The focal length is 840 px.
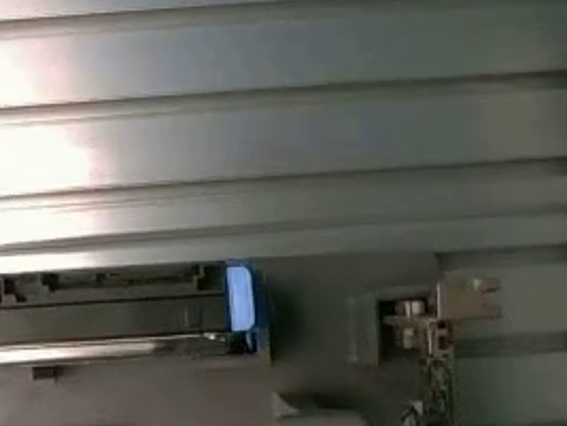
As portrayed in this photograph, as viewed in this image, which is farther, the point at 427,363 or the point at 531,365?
the point at 531,365

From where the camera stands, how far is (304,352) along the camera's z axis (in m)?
0.361

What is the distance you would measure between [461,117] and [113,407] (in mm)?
202

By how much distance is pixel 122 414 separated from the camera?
35.2 centimetres

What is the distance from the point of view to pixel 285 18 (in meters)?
0.394

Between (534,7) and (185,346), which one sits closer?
(185,346)

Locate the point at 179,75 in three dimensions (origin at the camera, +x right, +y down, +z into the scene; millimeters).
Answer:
(-47, -61, 386)

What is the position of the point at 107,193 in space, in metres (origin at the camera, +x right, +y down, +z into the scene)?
(-0.079, -0.008, 0.378)

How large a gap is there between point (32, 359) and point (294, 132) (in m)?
0.198

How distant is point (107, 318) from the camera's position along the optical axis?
0.705 ft

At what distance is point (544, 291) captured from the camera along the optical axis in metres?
0.377

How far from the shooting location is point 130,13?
391 mm

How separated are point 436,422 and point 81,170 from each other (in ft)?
0.628

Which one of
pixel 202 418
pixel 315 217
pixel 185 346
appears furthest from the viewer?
pixel 315 217

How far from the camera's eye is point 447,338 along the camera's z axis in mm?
287

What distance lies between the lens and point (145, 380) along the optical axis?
13.99 inches

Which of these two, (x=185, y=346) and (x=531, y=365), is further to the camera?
(x=531, y=365)

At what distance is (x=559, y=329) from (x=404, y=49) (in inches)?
5.67

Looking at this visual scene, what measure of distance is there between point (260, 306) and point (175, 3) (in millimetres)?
218

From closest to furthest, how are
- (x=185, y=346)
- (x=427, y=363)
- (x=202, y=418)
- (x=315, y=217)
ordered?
1. (x=185, y=346)
2. (x=427, y=363)
3. (x=202, y=418)
4. (x=315, y=217)

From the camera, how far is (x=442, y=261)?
37.8 cm

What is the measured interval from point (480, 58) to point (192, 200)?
145 mm

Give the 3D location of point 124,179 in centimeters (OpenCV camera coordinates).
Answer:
(-7.1, -1.4, 37.7)
